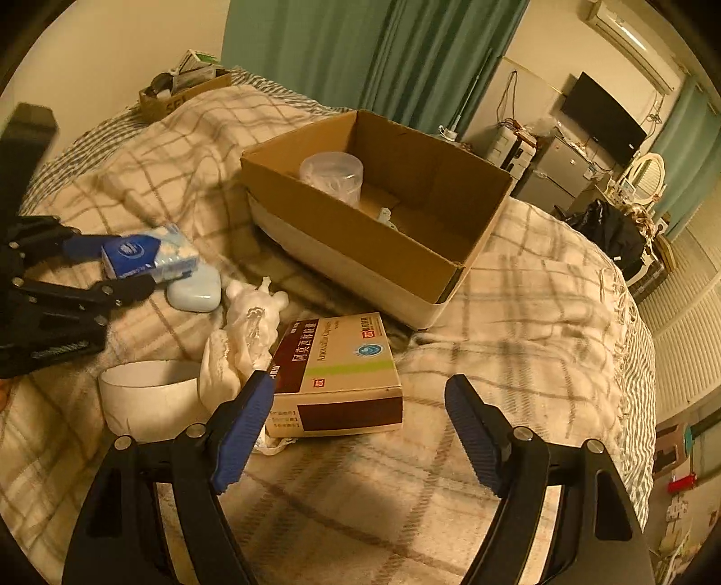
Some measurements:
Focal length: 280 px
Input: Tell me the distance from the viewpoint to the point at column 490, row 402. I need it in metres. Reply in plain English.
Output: The estimated depth of the point at column 490, row 402 from the camera is 0.165 metres.
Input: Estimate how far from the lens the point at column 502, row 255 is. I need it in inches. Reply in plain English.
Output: In this image, the depth of the point at column 502, row 255 is roughly 12.8 inches.
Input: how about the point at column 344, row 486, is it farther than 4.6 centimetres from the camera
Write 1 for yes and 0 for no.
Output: 1
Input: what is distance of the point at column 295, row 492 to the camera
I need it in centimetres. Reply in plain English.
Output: Looking through the camera, the point at column 295, row 492 is about 10.1 centimetres away.
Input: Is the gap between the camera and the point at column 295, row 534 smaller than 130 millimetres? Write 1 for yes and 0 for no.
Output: 1
